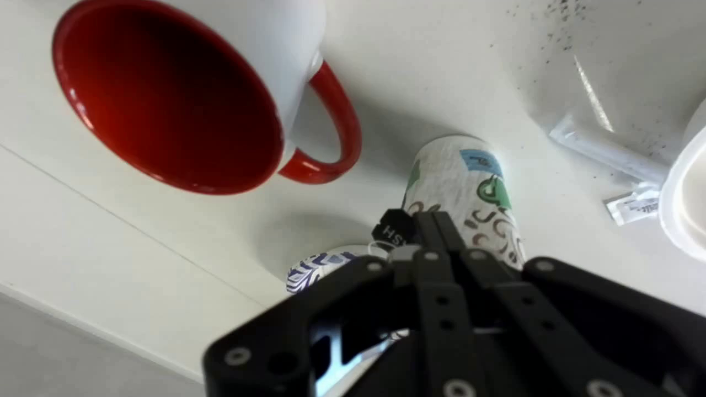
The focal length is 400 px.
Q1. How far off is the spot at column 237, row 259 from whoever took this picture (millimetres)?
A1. 433 mm.

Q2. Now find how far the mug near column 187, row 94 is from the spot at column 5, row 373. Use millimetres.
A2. 298 mm.

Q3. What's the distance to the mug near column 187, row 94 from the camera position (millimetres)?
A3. 199 mm.

